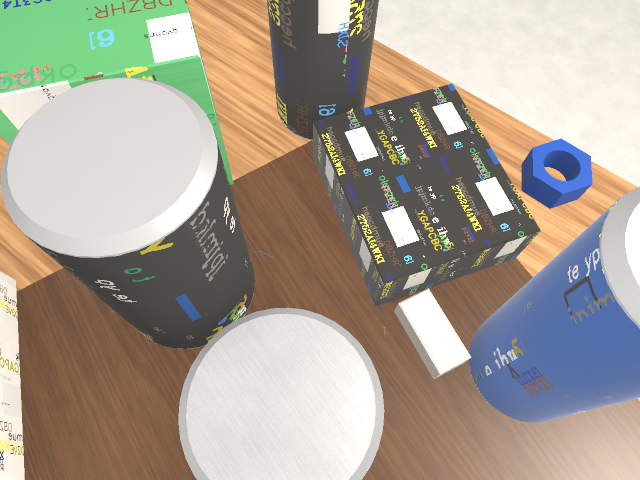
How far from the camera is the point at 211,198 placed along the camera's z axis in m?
0.159

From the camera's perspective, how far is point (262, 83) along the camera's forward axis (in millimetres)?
325

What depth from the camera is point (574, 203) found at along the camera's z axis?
11.43 inches

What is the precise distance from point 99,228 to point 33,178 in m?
0.028

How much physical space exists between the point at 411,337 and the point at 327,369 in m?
0.057

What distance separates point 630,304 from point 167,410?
197mm

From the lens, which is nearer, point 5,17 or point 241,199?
point 5,17

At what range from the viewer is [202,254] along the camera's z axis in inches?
6.81

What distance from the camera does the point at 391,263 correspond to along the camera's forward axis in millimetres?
235

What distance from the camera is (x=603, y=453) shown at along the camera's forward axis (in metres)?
0.234

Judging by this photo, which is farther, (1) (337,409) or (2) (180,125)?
(1) (337,409)

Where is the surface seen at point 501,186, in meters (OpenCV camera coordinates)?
(0.090, -0.027, 0.253)

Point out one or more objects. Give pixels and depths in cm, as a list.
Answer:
- can (281, 401): 20.8 cm
- block (431, 333): 24.1 cm

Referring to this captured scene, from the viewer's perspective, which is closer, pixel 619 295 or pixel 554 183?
pixel 619 295

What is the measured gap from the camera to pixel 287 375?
21.3 cm

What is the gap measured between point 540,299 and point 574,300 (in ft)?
0.073

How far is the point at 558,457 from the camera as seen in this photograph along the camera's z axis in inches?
9.17

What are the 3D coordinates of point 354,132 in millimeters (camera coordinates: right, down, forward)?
(18, -56, 266)
